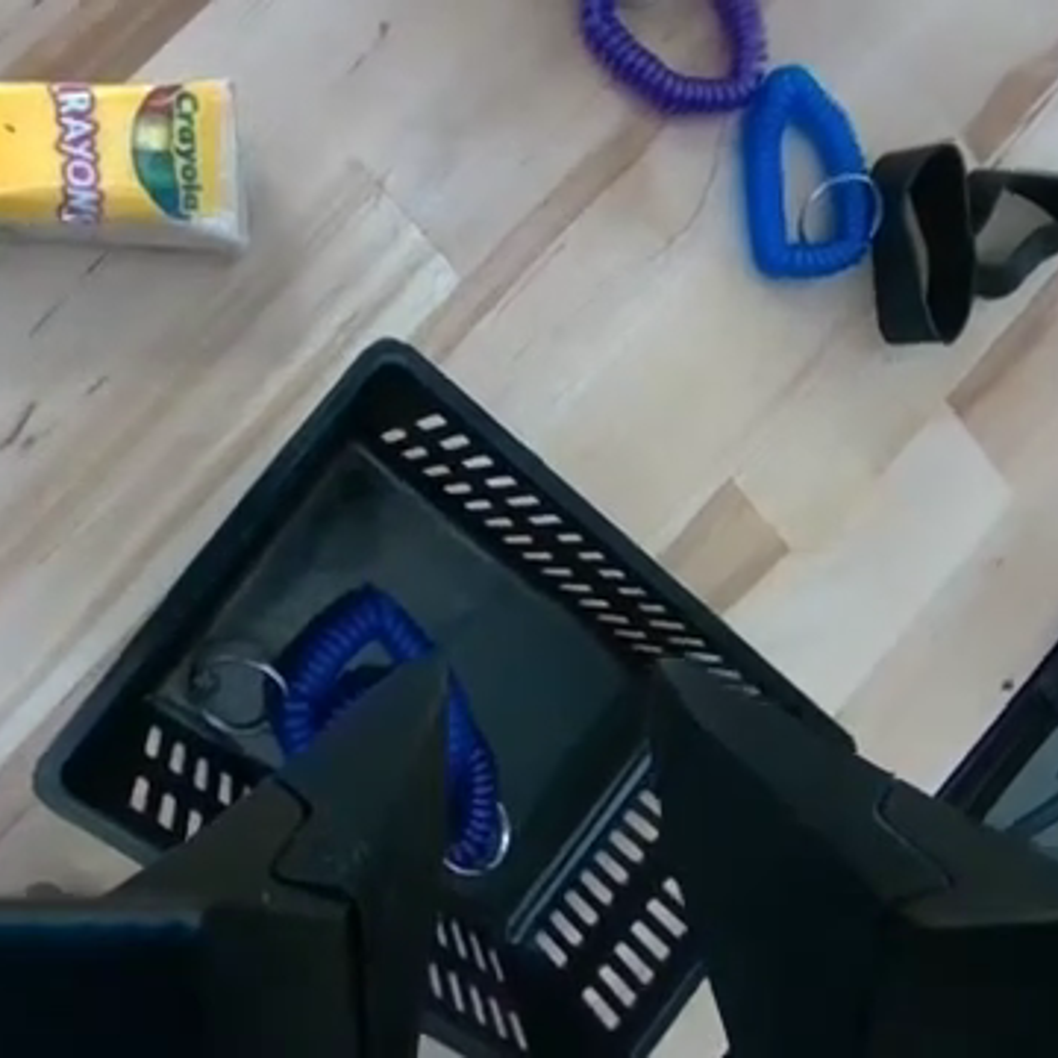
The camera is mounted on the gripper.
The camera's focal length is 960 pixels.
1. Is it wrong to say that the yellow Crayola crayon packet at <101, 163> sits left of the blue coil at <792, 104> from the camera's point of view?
no
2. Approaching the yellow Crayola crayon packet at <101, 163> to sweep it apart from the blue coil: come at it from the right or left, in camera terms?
right
